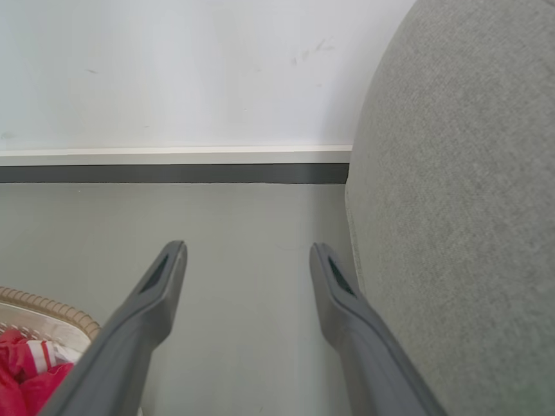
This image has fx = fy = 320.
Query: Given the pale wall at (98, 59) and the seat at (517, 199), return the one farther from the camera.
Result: The pale wall.
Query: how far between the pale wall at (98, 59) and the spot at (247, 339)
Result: Approx. 405 millimetres.
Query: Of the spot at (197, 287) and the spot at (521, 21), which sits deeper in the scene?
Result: The spot at (197, 287).
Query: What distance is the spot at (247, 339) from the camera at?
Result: Approx. 354 millimetres.
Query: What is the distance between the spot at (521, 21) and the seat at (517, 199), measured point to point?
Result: Approx. 84 millimetres.
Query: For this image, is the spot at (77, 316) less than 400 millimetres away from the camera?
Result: Yes.
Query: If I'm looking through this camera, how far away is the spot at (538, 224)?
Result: Approx. 101 millimetres.
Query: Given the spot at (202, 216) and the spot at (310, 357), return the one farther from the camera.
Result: The spot at (202, 216).
